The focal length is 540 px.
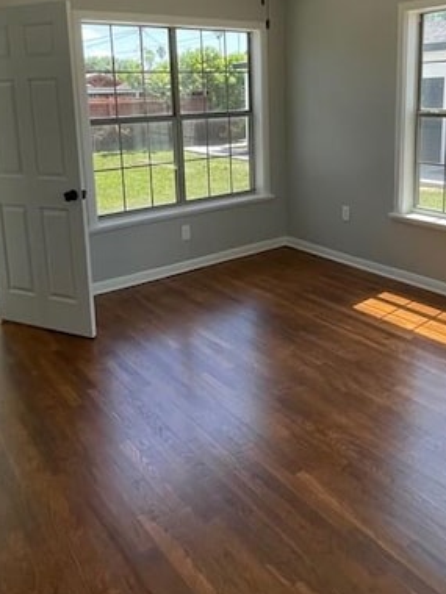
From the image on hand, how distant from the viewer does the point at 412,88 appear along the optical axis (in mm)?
3829

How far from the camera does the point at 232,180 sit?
503 cm

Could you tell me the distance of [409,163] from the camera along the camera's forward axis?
4057 millimetres

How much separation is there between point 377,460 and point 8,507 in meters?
1.49

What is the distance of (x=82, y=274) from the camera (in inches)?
140

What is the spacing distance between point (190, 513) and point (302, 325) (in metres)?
1.72

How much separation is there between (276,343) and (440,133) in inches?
79.0

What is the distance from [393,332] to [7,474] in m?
2.30

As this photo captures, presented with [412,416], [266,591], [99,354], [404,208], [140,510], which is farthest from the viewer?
[404,208]

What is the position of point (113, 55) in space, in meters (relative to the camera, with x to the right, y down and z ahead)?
(-0.86, -1.93, 4.02)

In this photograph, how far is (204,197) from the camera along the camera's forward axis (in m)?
4.89

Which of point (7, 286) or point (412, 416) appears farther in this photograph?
point (7, 286)

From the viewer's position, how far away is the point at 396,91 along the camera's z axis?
152 inches

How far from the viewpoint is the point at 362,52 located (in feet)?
13.2

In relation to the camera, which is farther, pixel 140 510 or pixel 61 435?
pixel 61 435

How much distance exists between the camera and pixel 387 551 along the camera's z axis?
79.3 inches

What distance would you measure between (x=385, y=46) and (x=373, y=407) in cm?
275

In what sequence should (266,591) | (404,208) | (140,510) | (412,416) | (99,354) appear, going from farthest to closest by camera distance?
(404,208)
(99,354)
(412,416)
(140,510)
(266,591)

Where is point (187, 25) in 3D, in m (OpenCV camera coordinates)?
(-0.30, -2.31, 4.19)

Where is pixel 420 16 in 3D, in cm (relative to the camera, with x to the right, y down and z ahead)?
(149, -212, 363)

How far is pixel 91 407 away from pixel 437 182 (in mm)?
2903

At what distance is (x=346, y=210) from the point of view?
465 cm

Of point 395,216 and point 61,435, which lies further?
point 395,216
